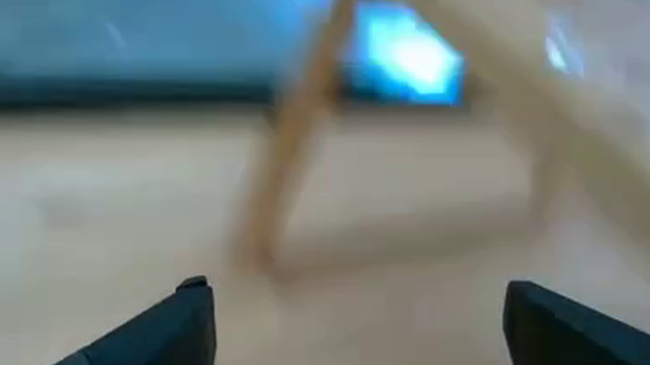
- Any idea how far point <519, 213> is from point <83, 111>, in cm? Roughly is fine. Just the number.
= 32
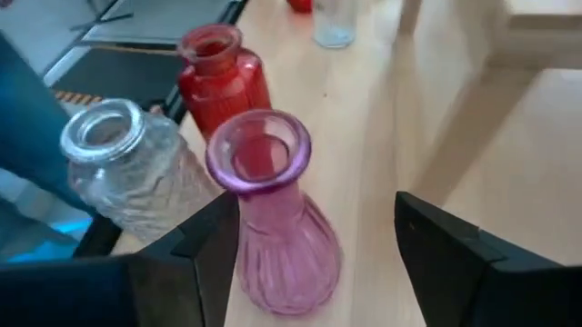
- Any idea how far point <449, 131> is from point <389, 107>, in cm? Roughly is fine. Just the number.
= 17
